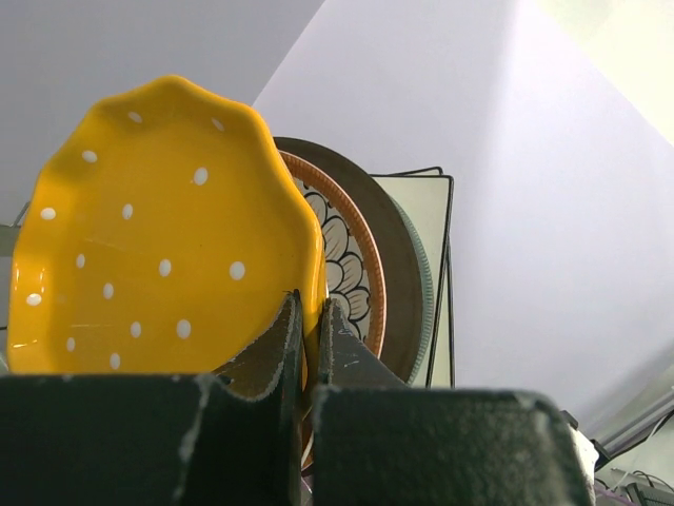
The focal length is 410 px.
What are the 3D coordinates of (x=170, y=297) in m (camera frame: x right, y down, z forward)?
(-0.070, 0.018, 0.174)

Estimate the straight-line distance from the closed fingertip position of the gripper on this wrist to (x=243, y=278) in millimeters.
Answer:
33

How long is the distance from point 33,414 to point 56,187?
20.5 centimetres

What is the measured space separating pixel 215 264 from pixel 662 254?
3.121ft

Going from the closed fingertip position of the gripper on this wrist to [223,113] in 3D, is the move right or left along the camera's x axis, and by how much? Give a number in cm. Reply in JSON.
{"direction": "left", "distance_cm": 3.9}

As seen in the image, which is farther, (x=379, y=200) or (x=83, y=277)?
(x=379, y=200)

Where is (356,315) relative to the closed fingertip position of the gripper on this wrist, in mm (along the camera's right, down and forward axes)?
(18, 17, 90)

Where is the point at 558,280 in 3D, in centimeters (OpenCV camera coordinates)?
(45.3, 5.1, 83.1)

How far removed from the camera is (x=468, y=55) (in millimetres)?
735

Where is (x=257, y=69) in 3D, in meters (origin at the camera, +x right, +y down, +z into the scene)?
(-0.135, -0.321, 0.707)

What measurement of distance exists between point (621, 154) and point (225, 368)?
2.988 feet

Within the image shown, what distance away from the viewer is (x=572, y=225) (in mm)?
803

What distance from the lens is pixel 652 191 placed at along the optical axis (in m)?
0.781

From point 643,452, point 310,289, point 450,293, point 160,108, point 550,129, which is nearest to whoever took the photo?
point 310,289

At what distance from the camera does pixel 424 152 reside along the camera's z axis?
78.0cm

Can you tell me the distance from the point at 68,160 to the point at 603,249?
0.905 m

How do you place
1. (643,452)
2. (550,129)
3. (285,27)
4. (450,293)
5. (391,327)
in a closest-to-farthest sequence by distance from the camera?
(391,327) → (450,293) → (285,27) → (550,129) → (643,452)

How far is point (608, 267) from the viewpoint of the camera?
2.692ft

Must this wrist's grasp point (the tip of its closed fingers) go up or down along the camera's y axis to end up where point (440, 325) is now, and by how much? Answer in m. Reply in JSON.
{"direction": "down", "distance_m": 0.039}

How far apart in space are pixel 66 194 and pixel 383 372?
192 mm

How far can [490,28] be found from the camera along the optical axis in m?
0.723

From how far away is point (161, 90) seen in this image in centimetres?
17.3

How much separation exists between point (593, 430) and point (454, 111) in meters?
0.762

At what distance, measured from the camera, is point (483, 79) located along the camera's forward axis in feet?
2.441

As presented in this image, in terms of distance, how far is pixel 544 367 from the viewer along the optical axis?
0.879m

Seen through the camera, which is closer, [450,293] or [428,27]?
[450,293]

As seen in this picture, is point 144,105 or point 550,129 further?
point 550,129
